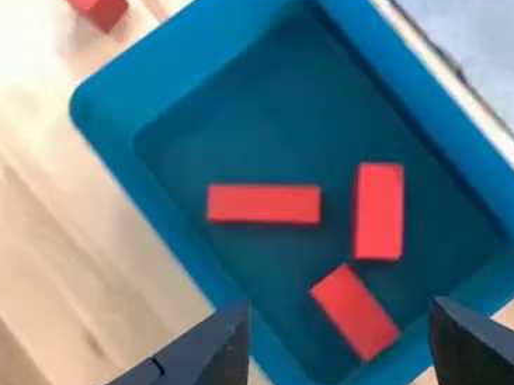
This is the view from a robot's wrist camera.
**Check whether the width of the red block at pixel [356, 312] is under 1cm. True or false?**
false

**Estimate the distance that separates the red block at pixel [356, 312] and the orange-red block at pixel [240, 203].**
10.7cm

**Find the distance between the red block at pixel [356, 312] and the camera.**
30.4cm

**Hey, how wide's the orange-red block at pixel [240, 203]?**
2.6cm

**What's the camera's distance to the orange-red block at pixel [240, 203]?**
30.9cm

**Need the red block at pixel [356, 312]'s length.**
6.0cm

